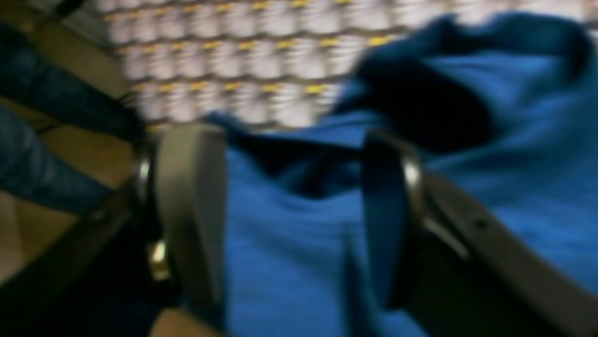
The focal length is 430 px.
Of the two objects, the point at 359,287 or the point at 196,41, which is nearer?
the point at 359,287

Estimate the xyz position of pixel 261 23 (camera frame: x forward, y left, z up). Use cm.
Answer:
(25.8, 2.2, 8.5)

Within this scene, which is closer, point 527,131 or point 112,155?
point 527,131

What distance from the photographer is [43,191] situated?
2.887 feet

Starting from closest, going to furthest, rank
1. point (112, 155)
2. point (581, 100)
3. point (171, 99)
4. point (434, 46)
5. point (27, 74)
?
point (581, 100) < point (434, 46) < point (171, 99) < point (27, 74) < point (112, 155)

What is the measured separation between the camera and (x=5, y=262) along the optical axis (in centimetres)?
149.6

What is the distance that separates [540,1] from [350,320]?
15.9 cm

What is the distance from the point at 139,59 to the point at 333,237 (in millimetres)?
201

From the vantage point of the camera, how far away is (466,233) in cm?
7.6

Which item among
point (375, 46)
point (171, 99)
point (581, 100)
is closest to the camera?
point (581, 100)

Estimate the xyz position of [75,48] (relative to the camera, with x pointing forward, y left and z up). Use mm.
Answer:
(1597, 829, 444)

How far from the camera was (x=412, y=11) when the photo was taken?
0.216 meters

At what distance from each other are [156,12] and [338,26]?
0.472ft

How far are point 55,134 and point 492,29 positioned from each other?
1.630 meters

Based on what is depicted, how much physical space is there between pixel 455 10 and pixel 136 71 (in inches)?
8.11

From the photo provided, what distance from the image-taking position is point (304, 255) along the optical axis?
0.184 metres

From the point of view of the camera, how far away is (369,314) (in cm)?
16.6

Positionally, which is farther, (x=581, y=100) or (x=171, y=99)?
(x=171, y=99)

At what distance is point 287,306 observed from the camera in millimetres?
181

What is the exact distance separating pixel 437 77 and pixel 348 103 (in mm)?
43

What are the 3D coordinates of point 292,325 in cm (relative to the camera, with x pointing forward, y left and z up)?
(17.8, 0.3, -6.6)

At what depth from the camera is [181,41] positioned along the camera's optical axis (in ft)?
0.937

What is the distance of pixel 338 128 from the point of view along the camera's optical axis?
19.8 cm
